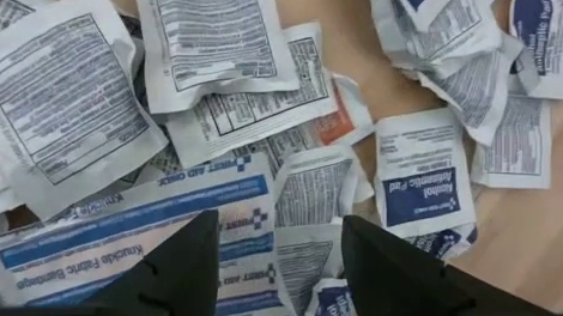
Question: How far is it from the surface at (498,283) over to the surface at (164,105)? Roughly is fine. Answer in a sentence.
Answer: It's about 7 inches.

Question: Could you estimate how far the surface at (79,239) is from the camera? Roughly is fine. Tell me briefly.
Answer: Around 4 inches.

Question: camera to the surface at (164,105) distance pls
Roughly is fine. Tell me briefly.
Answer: Estimated at 4 inches.

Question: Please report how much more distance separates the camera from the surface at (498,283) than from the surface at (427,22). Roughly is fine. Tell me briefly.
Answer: Looks like 2 inches.

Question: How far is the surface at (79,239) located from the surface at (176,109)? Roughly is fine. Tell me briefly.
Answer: About 2 inches apart.

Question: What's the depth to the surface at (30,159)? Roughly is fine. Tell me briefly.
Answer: Estimated at 4 inches.

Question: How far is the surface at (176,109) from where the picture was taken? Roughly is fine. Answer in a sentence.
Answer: It's 5 inches away.

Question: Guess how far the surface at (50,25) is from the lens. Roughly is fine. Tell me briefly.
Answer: 4 inches, roughly.

